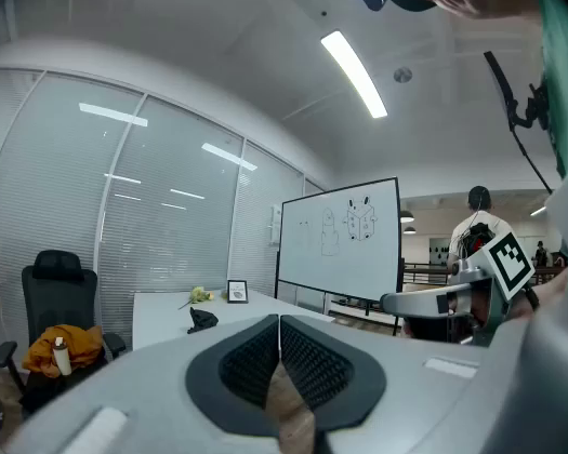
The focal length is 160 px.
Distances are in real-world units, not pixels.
[request] What distance is there between the spot at (367, 111) and the spot at (324, 178)? Round it.
[reply] 1.4 metres
[request] Depth estimate for the spot at (382, 118), please. Round it.
[reply] 2.4 metres
[request] Depth of the spot at (293, 324) from the viewer? Round it.
[reply] 0.1 metres
[request] Guess how far the spot at (300, 143) is from the lens. Round it.
[reply] 2.6 metres
[request] how far is the spot at (382, 118) from the spot at (293, 324) in real life
Round it.
[reply] 3.6 metres
